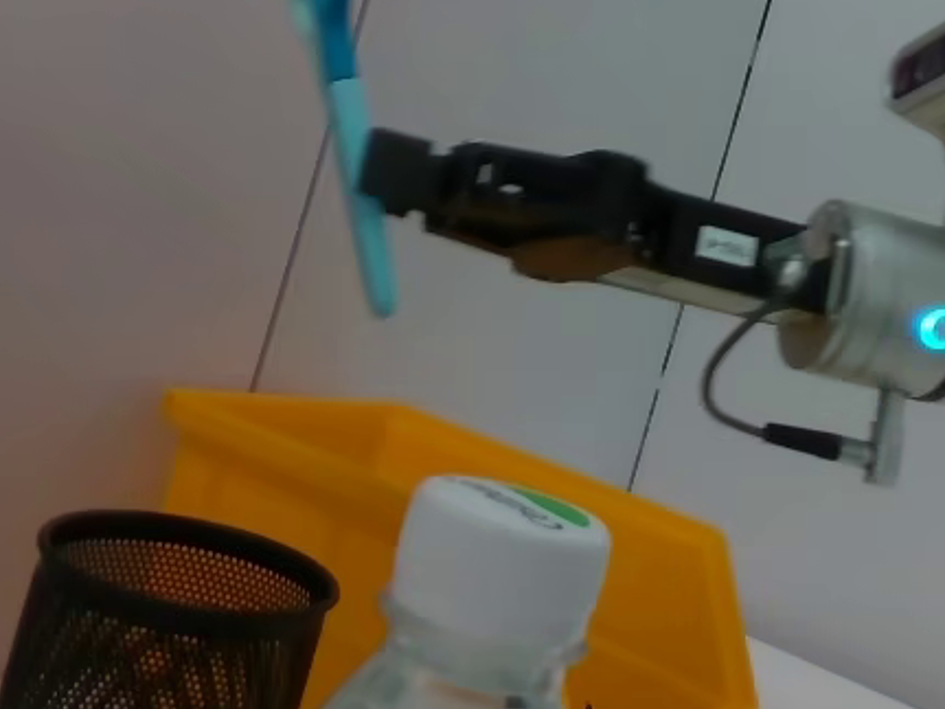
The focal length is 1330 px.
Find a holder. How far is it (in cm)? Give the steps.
Position in the image: (174, 628)
Edge pixels: (23, 611), (305, 685)
Size in pixels = √((305 - 23)² + (685 - 611)²) = 292 px
True size ≈ 7.5 cm
Distance from the camera = focal length · true size / size in pixels = 1330 · 7.5 / 292 = 34.2 cm
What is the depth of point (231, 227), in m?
0.555
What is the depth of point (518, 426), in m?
0.802
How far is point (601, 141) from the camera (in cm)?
80.3
